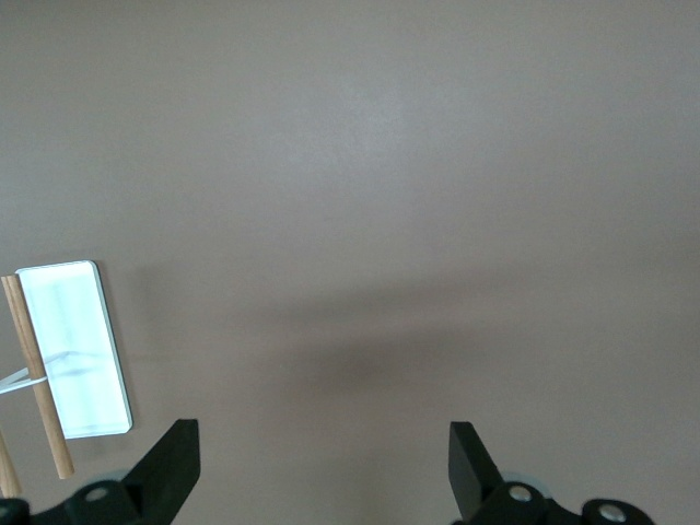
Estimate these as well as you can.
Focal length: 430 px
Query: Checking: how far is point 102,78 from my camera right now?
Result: Approximately 507 mm.
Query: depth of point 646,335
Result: Approximately 525 mm.
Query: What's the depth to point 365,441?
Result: Roughly 568 mm from the viewpoint.
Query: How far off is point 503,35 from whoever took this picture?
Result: Approximately 476 mm.
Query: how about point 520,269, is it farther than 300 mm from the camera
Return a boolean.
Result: true
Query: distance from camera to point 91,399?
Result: 573 mm or so.
